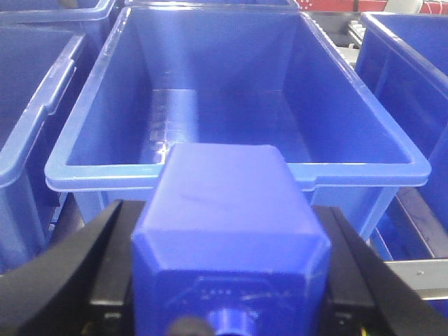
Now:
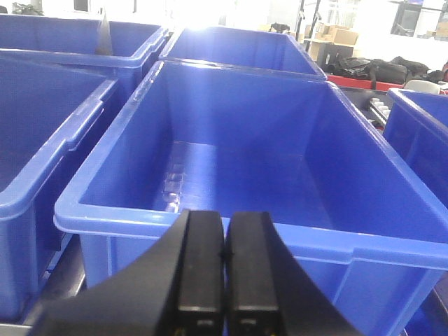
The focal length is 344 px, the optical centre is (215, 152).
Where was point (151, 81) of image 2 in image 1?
[120, 32]
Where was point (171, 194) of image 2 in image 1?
[157, 143]
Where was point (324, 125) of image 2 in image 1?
[299, 58]
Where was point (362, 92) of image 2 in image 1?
[340, 15]
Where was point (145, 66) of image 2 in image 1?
[112, 16]
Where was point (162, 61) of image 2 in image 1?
[128, 8]
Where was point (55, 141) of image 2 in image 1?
[34, 107]
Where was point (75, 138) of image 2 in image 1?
[52, 102]
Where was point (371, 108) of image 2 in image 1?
[350, 31]
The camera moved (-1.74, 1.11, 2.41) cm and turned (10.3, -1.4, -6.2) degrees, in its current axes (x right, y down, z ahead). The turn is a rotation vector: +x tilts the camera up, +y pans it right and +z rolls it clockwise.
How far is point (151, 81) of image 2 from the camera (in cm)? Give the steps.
In image 1: (120, 32)
Lens distortion: small
Corrected for the turn = (120, 32) rotated by (-10.3, 1.4, 6.2) degrees = (143, 90)
Disparity in y = 90 - 81 = 9 px, too small to triangulate
Depth ~ 57.6 cm
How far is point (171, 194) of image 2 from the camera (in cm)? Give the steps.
In image 1: (157, 143)
Lens distortion: small
Corrected for the turn = (157, 143) rotated by (-10.3, 1.4, 6.2) degrees = (163, 199)
Disparity in x = 163 - 171 = -8 px, too small to triangulate
Depth ~ 57.9 cm
